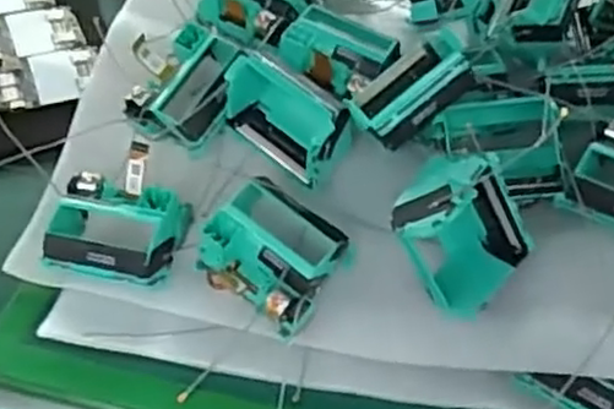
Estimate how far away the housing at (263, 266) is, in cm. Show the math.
Opposite edges: (203, 227), (315, 305)
Actual size ≈ 7.3 cm
Size in the image = √((315 - 203)² + (305 - 227)²) = 136 px
Focal length ≈ 820 px
Depth = focal length · actual size / size in the image = 820 · 7.3 / 136 = 44.0 cm
